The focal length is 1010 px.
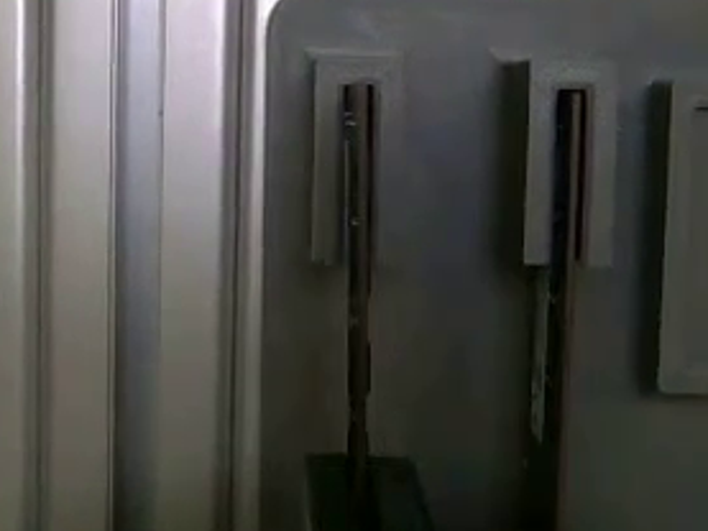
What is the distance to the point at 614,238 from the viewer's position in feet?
0.632

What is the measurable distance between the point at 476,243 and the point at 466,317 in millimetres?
14

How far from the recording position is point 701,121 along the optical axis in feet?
0.604

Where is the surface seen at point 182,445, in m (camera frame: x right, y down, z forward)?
(-0.035, 0.036, 0.205)

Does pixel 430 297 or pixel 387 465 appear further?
pixel 430 297

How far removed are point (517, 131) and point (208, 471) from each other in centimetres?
9.1

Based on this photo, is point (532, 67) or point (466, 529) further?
point (466, 529)

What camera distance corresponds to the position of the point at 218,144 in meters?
0.195

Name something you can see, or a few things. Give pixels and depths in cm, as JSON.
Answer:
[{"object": "ram", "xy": [356, 246], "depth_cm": 18.7}]

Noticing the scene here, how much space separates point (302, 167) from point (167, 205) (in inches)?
1.14

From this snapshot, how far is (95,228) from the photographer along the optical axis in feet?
0.647

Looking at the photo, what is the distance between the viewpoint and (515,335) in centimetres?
19.6

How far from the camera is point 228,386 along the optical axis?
0.666ft

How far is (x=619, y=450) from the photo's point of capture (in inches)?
7.95

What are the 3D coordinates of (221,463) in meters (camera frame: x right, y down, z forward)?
(-0.027, 0.040, 0.206)

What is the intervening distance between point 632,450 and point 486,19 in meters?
0.087

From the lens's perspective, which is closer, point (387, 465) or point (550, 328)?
point (387, 465)

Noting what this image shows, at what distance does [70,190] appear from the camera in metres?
0.196
